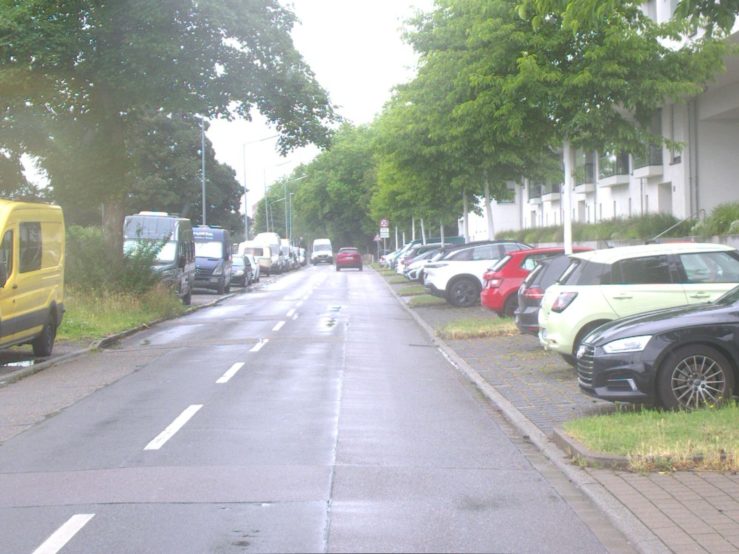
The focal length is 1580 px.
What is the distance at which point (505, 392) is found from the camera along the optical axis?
18.0 meters

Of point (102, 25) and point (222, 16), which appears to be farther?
point (102, 25)

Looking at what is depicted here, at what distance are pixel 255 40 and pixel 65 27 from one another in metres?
4.50

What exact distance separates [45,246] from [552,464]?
13495mm

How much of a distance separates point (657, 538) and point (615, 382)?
17.2ft

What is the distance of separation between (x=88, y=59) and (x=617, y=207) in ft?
151

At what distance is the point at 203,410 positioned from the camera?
1557cm

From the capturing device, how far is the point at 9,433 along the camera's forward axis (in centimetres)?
1434

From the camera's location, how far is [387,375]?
19861mm

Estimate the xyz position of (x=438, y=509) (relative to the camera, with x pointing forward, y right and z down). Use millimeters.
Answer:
(9630, 417, 1408)

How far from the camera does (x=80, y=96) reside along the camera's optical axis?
38827mm

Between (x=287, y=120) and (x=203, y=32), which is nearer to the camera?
(x=203, y=32)

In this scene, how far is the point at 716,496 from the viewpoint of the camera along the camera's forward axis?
986cm

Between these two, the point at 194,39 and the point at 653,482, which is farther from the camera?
the point at 194,39

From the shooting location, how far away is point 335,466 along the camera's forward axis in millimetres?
11451

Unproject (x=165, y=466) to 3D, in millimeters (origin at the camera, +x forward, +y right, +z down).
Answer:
(11394, -1467, 1359)

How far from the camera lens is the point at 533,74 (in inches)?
1063

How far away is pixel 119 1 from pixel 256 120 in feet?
18.5

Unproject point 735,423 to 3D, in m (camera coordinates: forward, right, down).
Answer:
(12.11, 2.81, 1.11)

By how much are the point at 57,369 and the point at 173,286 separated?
16533 mm

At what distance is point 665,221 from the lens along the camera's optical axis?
55234mm

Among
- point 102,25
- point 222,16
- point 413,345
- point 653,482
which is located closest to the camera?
point 653,482

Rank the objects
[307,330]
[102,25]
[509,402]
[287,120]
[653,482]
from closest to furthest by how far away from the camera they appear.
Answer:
[653,482] → [509,402] → [307,330] → [102,25] → [287,120]
